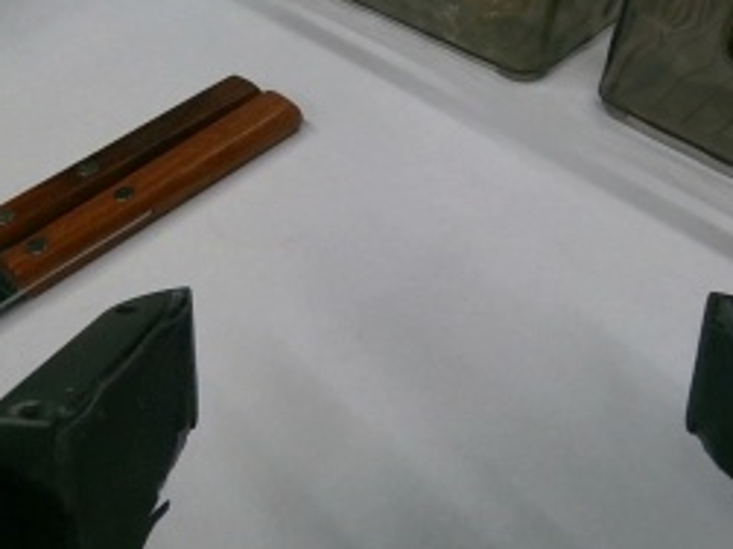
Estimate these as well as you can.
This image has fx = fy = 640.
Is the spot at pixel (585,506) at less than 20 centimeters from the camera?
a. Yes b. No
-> a.
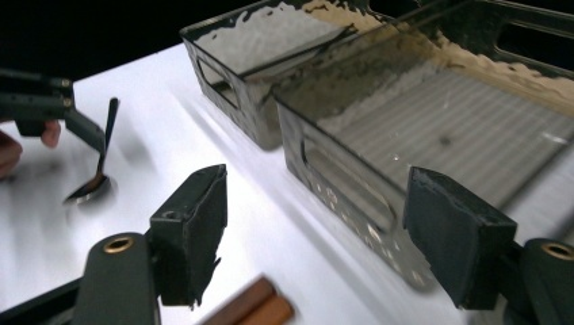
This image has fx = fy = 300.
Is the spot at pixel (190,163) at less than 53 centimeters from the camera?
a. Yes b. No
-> a.
